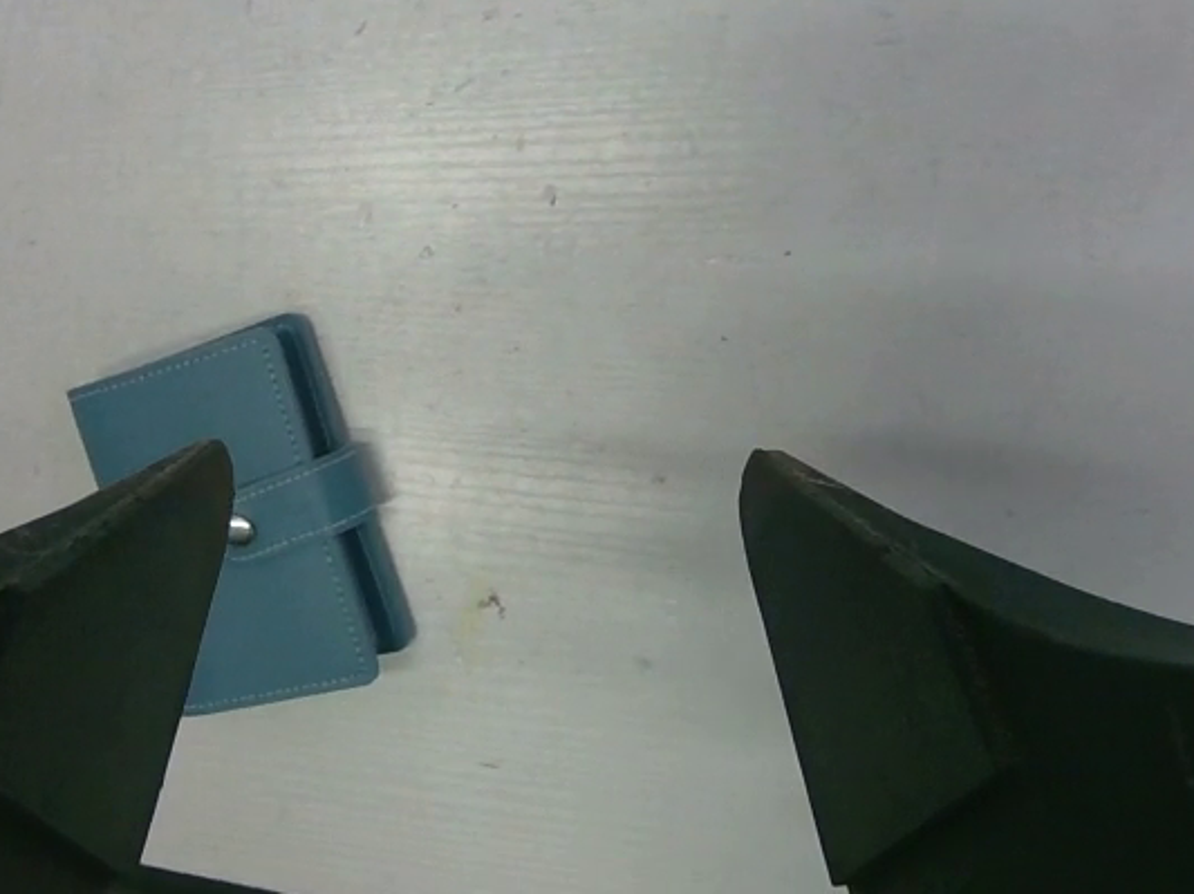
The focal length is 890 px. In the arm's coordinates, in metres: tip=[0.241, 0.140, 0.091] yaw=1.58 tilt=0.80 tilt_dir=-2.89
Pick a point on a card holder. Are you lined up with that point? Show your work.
Card holder: pixel (310, 601)
Going straight down, the gripper lands at: (573, 388)
Gap right in the image: about -0.071 m
Gap up in the image: about -0.060 m
Image right, in the arm's axes = (cos(yaw), sin(yaw)) = (cos(1.58), sin(1.58)) = (-0.009, 1.000)
Image up, in the arm's axes = (-sin(yaw), cos(yaw)) = (-1.000, -0.009)
Move = gap right * image right + gap up * image up = -0.071 * (-0.009, 1.000) + (-0.060) * (-1.000, -0.009) = (0.061, -0.070) m
Target = tip + move = (0.241, 0.140) + (0.061, -0.070) = (0.302, 0.070) m
Length of the move = sqrt(0.061^2 + (-0.070)^2) = 0.093 m
Lined up (within 0.02 m)? 0.093 >= 0.02, so no
